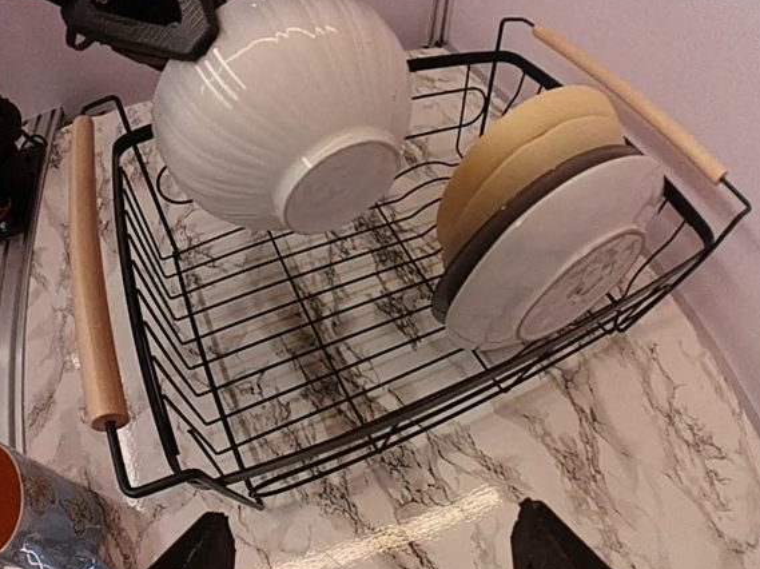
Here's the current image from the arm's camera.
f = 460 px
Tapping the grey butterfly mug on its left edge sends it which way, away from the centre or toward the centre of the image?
toward the centre
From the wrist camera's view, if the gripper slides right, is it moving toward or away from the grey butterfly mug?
away from
